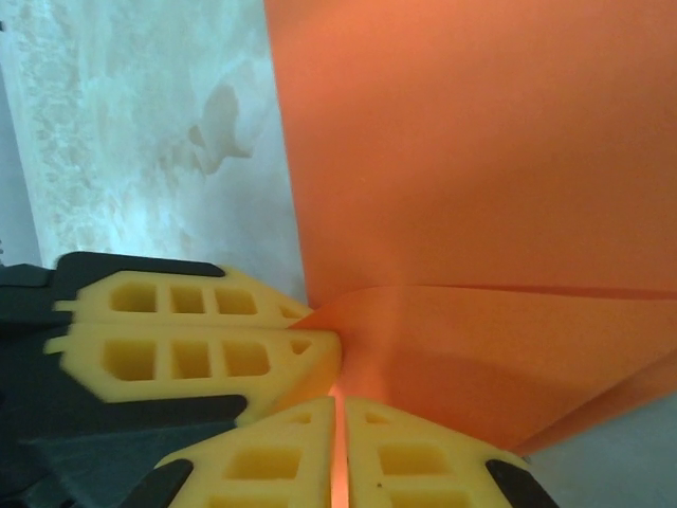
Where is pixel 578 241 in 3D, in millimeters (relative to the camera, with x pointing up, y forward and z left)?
(3, 69, -40)

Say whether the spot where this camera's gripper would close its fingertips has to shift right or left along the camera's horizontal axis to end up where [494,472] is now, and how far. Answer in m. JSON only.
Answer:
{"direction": "right", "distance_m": 0.022}

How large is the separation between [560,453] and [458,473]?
3.0 centimetres

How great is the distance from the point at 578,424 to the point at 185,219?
0.159 meters

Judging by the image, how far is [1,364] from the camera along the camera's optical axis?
7.3 cm

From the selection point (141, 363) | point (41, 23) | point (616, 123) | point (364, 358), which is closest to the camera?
point (616, 123)

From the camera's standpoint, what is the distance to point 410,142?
3.51 inches

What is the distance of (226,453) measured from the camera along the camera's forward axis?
0.217 feet

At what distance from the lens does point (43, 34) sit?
0.310 metres

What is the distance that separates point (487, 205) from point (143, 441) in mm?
75

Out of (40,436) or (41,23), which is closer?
(40,436)

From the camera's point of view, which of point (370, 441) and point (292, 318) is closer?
point (370, 441)

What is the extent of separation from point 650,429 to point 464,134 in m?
0.059

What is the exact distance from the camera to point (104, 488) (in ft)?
0.242

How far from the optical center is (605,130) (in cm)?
6.3

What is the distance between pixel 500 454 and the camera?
0.213 ft

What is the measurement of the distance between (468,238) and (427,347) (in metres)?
0.026

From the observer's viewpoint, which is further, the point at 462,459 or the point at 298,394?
the point at 298,394

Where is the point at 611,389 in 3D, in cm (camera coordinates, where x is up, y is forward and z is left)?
(-2.1, 6.7, -4.5)

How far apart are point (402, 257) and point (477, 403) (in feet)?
0.115

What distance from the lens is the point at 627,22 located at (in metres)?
0.059

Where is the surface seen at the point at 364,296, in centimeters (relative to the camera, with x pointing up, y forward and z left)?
(-1.0, 10.4, -0.6)

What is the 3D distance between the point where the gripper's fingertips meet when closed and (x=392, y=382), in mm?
15

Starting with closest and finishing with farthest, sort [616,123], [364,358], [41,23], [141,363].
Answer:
1. [616,123]
2. [141,363]
3. [364,358]
4. [41,23]

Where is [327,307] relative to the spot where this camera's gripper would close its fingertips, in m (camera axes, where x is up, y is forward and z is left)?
(0.023, 0.012, 0.004)

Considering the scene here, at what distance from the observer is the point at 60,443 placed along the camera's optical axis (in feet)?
0.214

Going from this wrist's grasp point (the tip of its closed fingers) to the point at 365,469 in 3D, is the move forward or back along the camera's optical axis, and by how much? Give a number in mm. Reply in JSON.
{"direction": "back", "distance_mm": 32}
